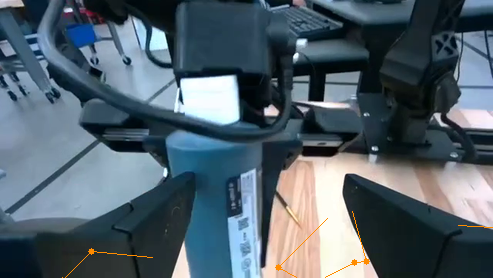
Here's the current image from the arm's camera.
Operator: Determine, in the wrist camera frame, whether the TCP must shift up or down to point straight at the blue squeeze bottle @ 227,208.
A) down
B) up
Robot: A
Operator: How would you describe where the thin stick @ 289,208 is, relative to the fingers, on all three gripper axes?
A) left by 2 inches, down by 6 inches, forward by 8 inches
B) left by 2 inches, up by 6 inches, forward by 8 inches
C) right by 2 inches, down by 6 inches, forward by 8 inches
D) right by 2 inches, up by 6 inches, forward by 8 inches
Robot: C
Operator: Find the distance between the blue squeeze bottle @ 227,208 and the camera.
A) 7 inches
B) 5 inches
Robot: B
